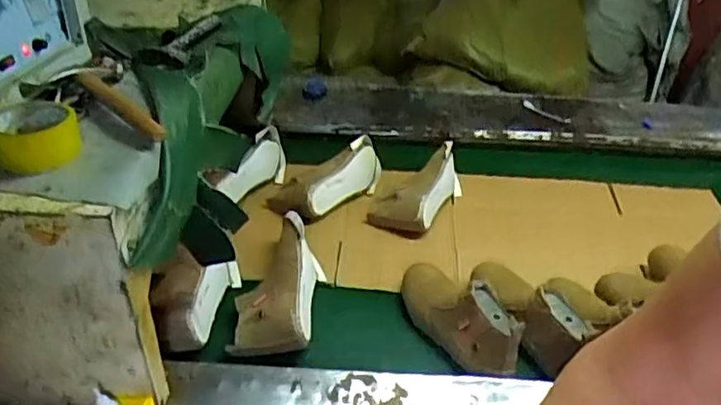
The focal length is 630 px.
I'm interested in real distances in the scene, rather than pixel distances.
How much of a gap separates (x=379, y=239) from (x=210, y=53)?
484mm

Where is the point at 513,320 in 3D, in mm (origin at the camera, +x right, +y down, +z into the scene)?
(229, 177, 943)

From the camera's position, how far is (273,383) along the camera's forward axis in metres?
0.905

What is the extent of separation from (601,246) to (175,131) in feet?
3.065

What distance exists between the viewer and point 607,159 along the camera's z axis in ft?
4.877

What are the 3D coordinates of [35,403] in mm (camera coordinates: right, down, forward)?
(-450, 279, 871)

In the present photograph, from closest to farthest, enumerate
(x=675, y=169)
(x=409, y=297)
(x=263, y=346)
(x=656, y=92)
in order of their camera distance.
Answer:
(x=263, y=346)
(x=409, y=297)
(x=675, y=169)
(x=656, y=92)

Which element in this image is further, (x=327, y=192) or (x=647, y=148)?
(x=647, y=148)

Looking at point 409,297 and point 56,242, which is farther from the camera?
point 409,297

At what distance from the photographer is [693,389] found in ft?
1.096

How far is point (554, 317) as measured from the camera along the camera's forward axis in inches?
37.97

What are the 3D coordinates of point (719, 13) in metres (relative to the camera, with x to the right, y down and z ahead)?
(1.354, -0.712, 2.367)

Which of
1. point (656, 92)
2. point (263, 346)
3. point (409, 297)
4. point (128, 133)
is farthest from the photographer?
point (656, 92)

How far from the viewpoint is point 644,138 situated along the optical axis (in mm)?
1539

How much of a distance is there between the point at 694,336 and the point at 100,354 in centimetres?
69.0

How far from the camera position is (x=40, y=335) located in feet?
2.520

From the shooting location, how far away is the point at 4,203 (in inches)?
26.86

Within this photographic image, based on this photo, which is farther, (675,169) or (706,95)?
(706,95)

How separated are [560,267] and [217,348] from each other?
2.352 feet

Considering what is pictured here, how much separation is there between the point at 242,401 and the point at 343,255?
1.301 ft

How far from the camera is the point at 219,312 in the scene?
107.6 centimetres

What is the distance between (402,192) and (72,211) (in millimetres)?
744

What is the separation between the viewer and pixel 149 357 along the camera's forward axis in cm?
80.3
